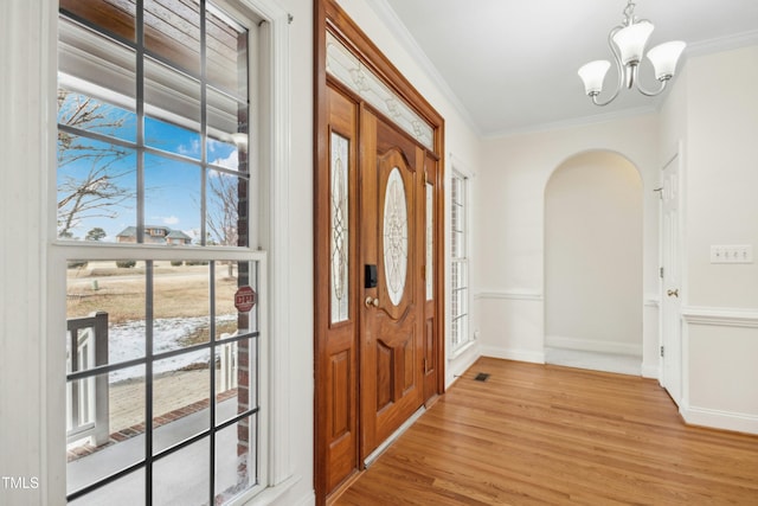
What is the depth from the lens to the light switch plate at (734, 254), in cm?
262.3
